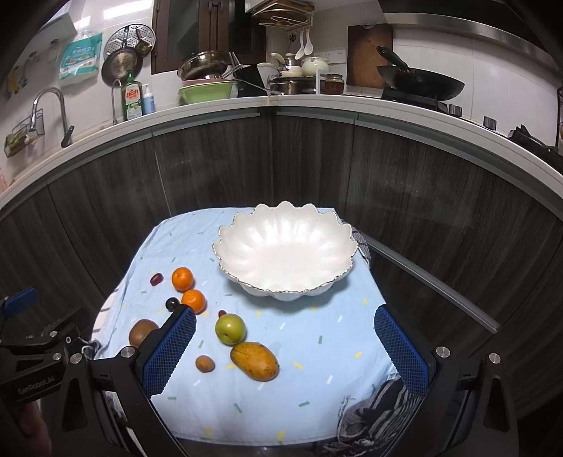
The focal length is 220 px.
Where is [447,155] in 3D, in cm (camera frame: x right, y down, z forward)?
(34.3, -18.3, 33.7)

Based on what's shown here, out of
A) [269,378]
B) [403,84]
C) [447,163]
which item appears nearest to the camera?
[269,378]

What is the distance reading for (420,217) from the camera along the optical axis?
0.452 metres

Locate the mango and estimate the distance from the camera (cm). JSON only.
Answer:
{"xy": [253, 360], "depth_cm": 26.1}

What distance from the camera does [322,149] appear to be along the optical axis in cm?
62.0

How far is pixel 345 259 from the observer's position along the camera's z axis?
410mm

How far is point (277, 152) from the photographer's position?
80.6 centimetres

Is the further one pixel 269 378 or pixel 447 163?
pixel 447 163

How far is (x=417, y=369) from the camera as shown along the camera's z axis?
0.061 metres

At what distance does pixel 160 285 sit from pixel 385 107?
63.6cm

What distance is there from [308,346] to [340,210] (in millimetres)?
467

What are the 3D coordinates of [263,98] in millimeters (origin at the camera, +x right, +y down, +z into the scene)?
(-79, -526, 664)

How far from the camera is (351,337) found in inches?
12.41

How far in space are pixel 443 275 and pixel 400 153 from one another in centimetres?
32.5

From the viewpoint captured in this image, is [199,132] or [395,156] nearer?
[395,156]

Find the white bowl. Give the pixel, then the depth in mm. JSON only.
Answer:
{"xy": [285, 253], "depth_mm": 486}

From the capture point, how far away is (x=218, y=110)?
1.954ft

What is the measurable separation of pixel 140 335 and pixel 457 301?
700 millimetres

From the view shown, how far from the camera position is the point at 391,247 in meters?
0.562
